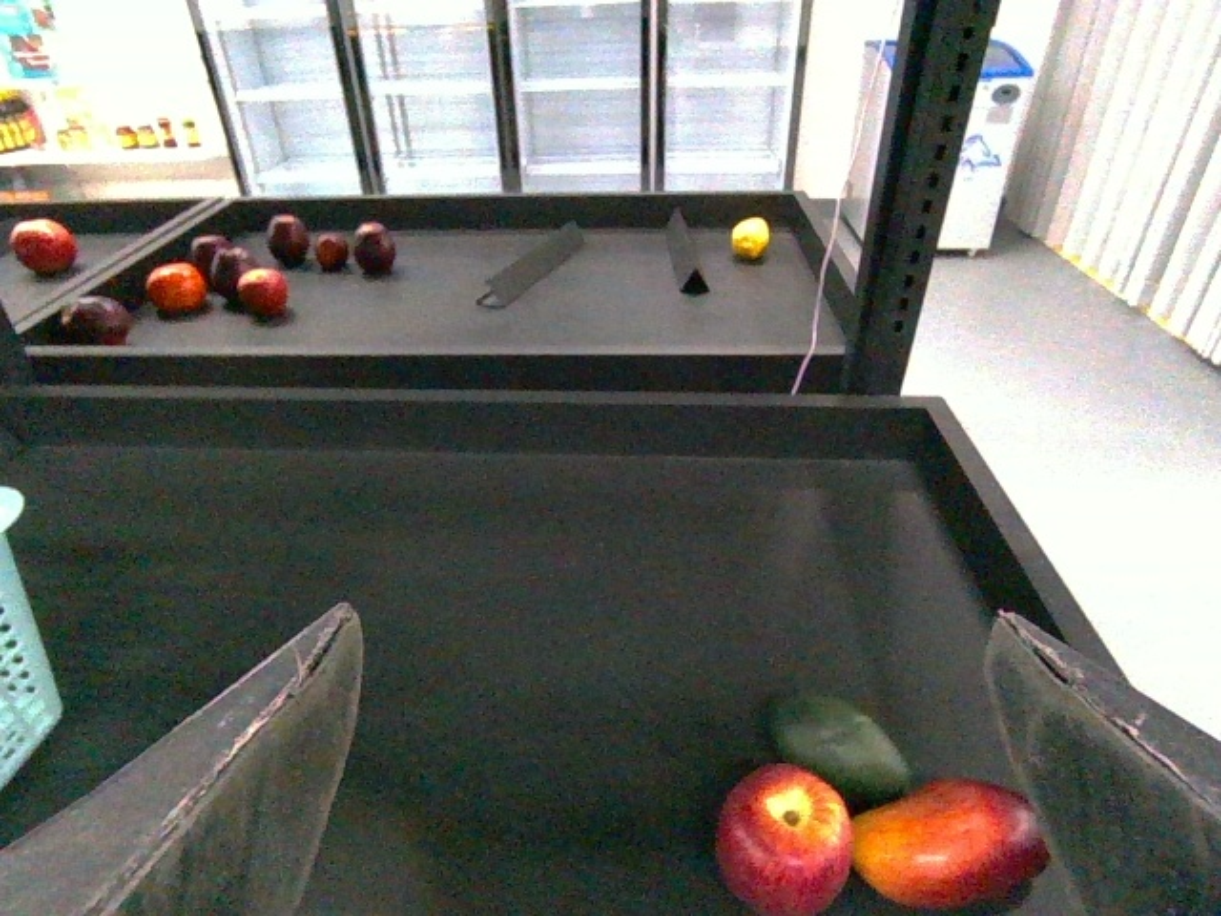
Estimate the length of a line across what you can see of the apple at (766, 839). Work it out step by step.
Physical size ~ 7.7 cm
Endpoints: (716, 839), (851, 839)
Apparent size = 851 - 716 = 135 px
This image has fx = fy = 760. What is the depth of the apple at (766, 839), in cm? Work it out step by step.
Depth = focal length * physical size / apparent size = 760 * 7.7 / 135 = 43.3 cm
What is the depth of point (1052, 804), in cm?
8.7
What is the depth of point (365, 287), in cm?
130.3
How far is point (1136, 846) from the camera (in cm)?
7.5
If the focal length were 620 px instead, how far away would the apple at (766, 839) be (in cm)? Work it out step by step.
Depth = focal length * physical size / apparent size = 620 * 7.7 / 135 = 35.4 cm
